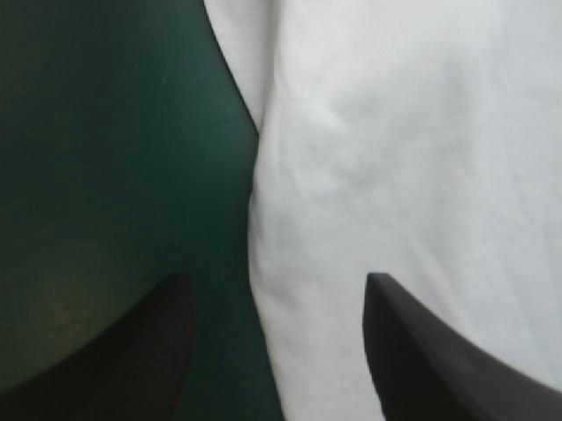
Prompt: What's the distance from my viewpoint to the surface at (164, 315) (centimetres)? Just the number.
Response: 9.4

Prompt: What's the distance from my viewpoint to the surface at (355, 366) (centimetres)? Just the number.
Response: 19.6

Prompt: What's the distance from my viewpoint to the surface at (139, 122) (centimetres)? Just the number.
Response: 18.8

Prompt: What's the distance from my viewpoint to the surface at (479, 335) (centimetres)? Just the number.
Response: 20.0

Prompt: What's the distance from my viewpoint to the surface at (263, 272) (centimetres)? Just the number.
Response: 19.1

Prompt: What's the distance from my viewpoint to the surface at (400, 92) (centimetres)? Just the number.
Response: 19.3

